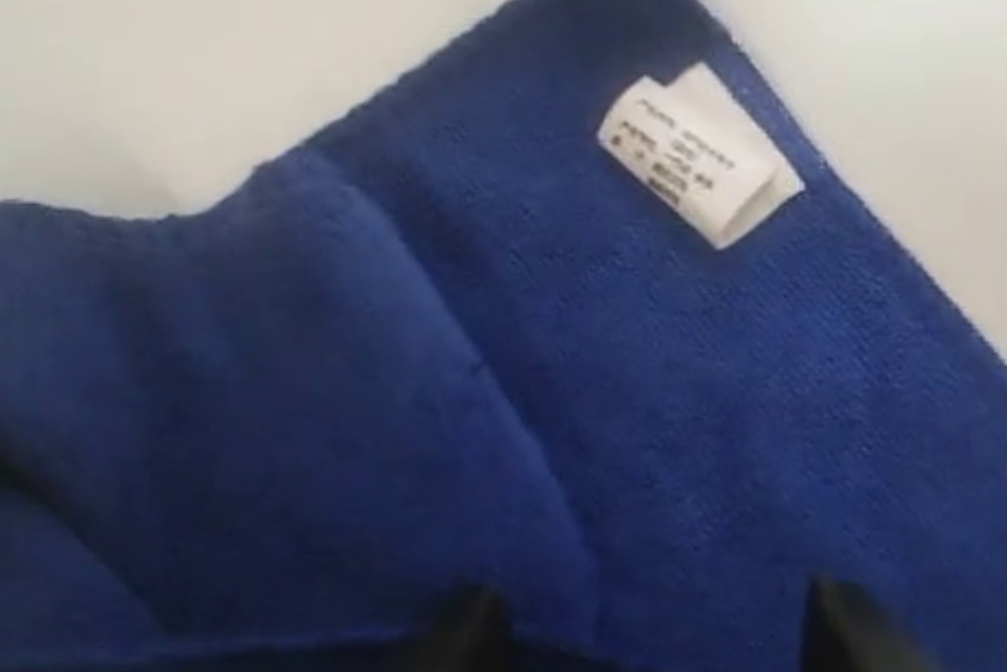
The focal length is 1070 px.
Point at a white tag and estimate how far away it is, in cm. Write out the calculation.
Position in the image: (699, 154)
Endpoints: (635, 84), (757, 225)
Size in the image = √((757 − 635)² + (225 − 84)²) = 186 px
Real size ≈ 2.7 cm
Depth = focal length × real size ÷ size in the image = 1070 × 2.7 ÷ 186 = 15.5 cm
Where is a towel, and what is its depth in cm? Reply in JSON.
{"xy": [822, 401], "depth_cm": 14.3}
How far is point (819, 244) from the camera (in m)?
0.149
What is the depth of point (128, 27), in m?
0.189
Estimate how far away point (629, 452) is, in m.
0.145
